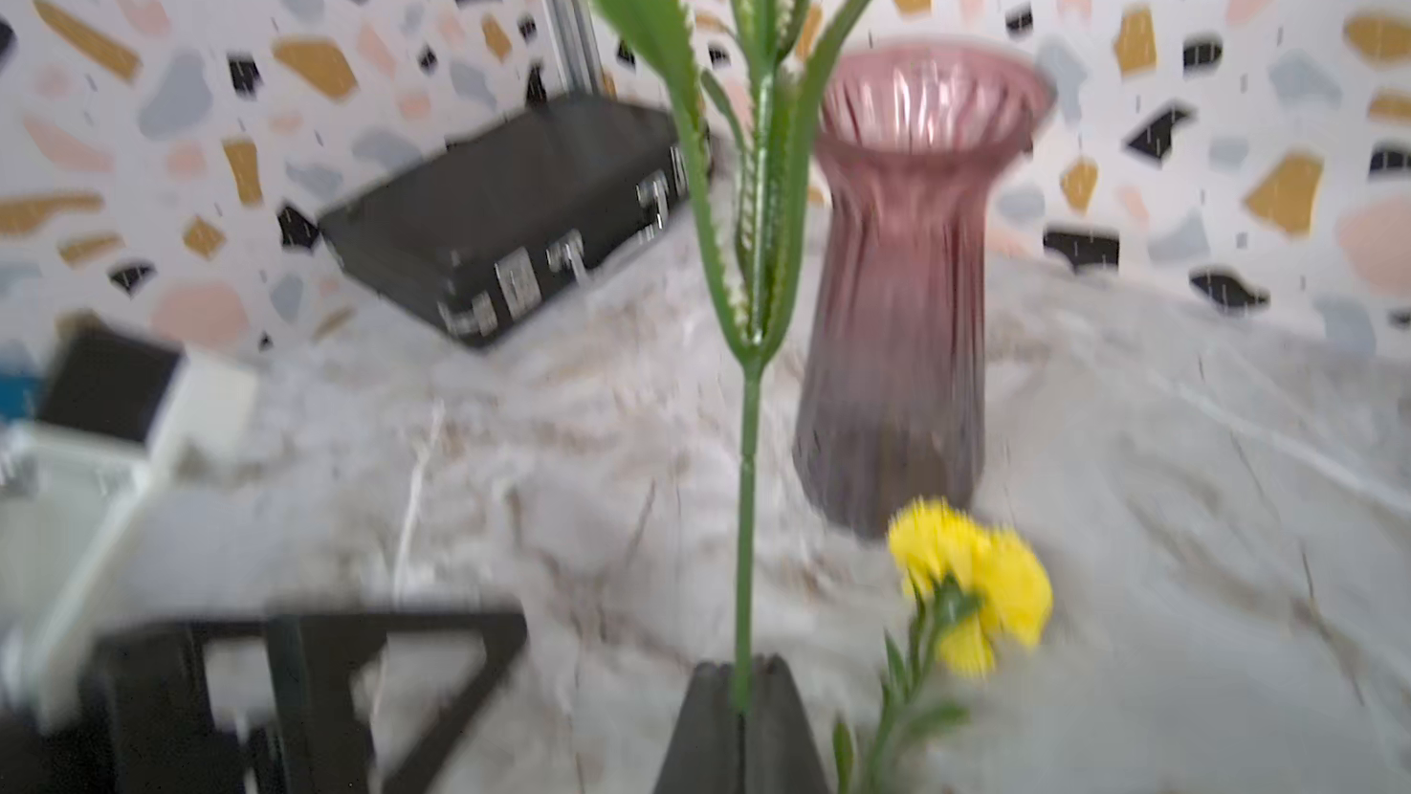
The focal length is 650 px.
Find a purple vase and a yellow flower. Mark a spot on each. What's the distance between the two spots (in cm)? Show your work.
Purple vase: at (901, 109), depth ≈ 26.4 cm
Yellow flower: at (939, 543), depth ≈ 28.6 cm
Difference in the image plane ≈ 17.4 cm
Depth difference = 28.6 - 26.4 = 2.2 cm
Total distance = √(difference in the image plane² + depth difference²) = √(17.4² + 2.2²) = 17.5 cm
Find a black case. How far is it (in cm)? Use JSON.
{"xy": [480, 232], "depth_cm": 49.0}
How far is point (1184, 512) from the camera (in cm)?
34.1
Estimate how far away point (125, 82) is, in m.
0.440
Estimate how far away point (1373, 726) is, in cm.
26.4
